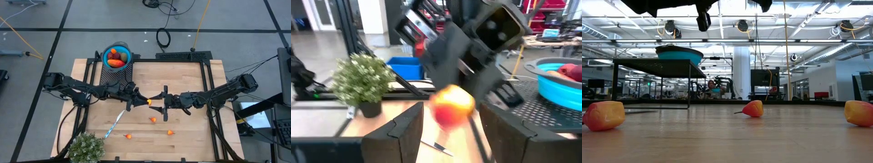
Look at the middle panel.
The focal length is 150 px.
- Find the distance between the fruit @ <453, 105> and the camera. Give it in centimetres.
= 10.0
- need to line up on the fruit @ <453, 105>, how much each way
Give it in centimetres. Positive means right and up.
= +0.1, +0.6
